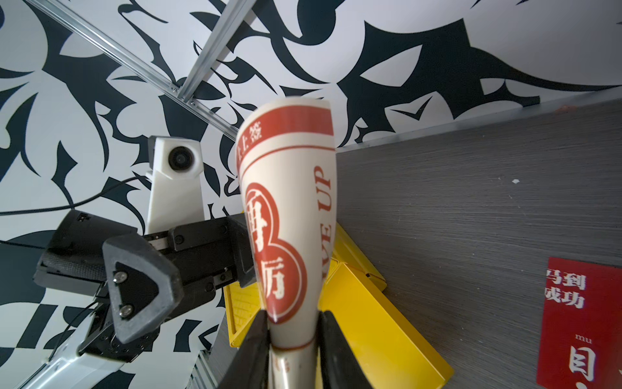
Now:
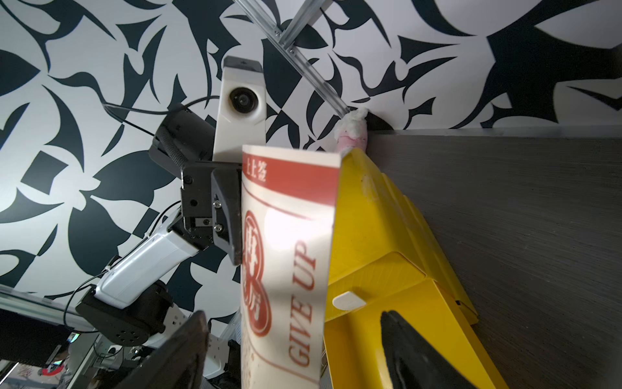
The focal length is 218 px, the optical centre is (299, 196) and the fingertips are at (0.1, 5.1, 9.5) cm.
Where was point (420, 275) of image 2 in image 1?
[335, 264]
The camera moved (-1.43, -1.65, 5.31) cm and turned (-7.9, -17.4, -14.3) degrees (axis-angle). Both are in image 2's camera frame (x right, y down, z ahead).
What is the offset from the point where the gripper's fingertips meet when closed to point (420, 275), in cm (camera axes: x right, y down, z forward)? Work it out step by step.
In image 1: (335, 264)
Lens distortion: small
Without the rotation = (335, 264) rotated by (7.9, 17.4, 14.3) degrees = (389, 252)
Disparity in x = 389 - 420 = -31 px
Pixels from centre = 389 - 299 = 90 px
Depth = (focal length * move right - pixels from centre * move ahead) / disparity = (218 * (-1.43) - 90 * 5.31) / (-31) = (-311.74 - 477.9) / (-31) = -789.64 / (-31) = 25.5 cm
Right of the camera ≈ 14.1 cm
Down from the camera ≈ 8.7 cm
Offset = (right, down, depth) - fingertips = (14.1, 8.7, 25.5) - (0.1, 5.1, 9.5) = (14.0, 3.6, 16.0) cm
If I closed now, would that point be between the fingertips? no
